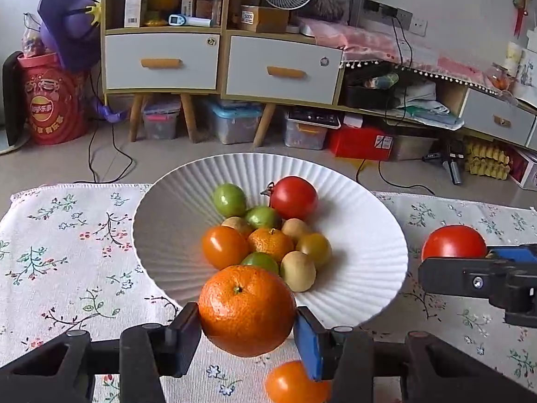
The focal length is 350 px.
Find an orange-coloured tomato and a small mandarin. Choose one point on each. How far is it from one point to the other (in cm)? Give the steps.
Orange-coloured tomato: pixel (225, 247), depth ≈ 23.7 cm
Small mandarin: pixel (271, 243), depth ≈ 24.4 cm
Gap across the image ≈ 3.2 cm
Depth gap = 24.4 - 23.7 = 0.7 cm
Total distance = √(gap across the image² + depth gap²) = √(3.2² + 0.7²) = 3.3 cm
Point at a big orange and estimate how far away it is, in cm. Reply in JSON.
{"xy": [247, 316], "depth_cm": 13.3}
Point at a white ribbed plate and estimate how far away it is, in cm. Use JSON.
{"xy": [350, 240], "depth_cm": 27.6}
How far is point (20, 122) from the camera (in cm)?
102.2
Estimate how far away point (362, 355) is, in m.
0.085
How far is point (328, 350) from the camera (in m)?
0.103
